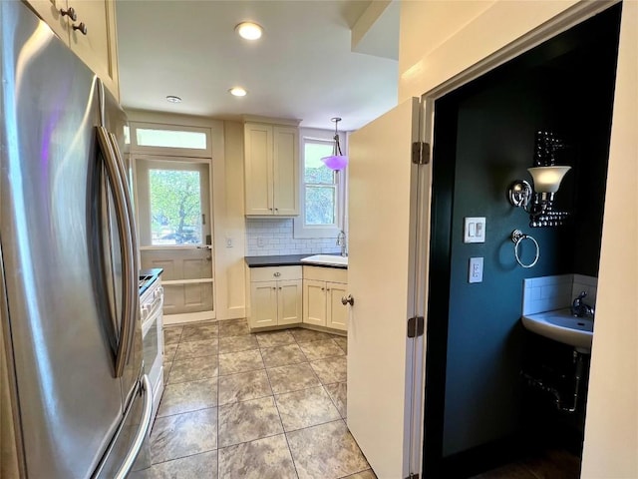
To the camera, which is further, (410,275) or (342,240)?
(342,240)

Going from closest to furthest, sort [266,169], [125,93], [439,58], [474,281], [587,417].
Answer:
1. [587,417]
2. [439,58]
3. [474,281]
4. [125,93]
5. [266,169]

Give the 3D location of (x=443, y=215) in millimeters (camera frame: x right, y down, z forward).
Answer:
(541, -107, 1318)

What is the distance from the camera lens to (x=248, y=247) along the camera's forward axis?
4020 millimetres

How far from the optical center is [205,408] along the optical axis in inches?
87.0

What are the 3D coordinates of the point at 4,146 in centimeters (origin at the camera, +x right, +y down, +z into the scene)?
(-55, -16, 52)

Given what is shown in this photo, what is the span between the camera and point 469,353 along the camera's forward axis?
5.21 feet

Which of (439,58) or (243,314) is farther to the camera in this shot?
(243,314)

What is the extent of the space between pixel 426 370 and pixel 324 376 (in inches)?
58.4

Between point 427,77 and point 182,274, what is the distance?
373 centimetres

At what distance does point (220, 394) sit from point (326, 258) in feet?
6.25

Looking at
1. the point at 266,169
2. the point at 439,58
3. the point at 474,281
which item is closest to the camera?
the point at 439,58

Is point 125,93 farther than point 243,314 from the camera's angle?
No

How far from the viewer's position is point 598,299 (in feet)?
2.10

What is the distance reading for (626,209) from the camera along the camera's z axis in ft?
1.93

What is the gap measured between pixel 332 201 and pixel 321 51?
235 cm

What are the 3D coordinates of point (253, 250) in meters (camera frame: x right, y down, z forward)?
(-0.87, 0.15, 4.04)

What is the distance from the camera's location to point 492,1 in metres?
0.90

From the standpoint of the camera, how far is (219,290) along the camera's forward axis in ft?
13.0

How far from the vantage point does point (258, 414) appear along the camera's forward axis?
2.14 metres

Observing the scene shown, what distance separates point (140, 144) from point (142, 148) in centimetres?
7

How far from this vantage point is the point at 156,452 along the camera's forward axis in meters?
1.80

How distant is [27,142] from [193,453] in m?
1.92
